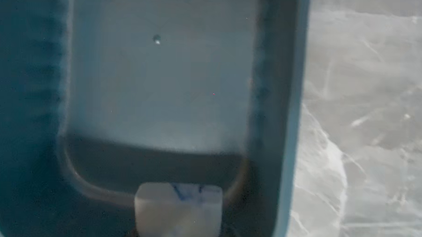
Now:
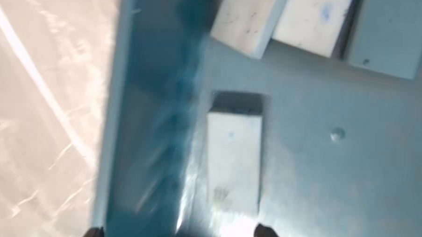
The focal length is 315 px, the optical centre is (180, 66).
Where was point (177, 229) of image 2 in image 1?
[64, 131]
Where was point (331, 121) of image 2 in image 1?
[151, 31]
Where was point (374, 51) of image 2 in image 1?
out of view
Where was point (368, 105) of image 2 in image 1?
[171, 17]
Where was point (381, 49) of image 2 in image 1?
out of view
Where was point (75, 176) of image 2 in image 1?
out of view
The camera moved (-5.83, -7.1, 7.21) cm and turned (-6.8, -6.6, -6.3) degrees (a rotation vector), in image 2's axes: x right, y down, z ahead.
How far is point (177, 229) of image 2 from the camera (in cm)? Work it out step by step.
Match in image 1: (64, 131)
Lens distortion: small, but non-square pixels can throw off triangulation
Estimated depth ≈ 16.7 cm
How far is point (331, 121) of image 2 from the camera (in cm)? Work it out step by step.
Match in image 1: (151, 31)
Lens distortion: small, but non-square pixels can throw off triangulation
Estimated depth ≈ 14.0 cm
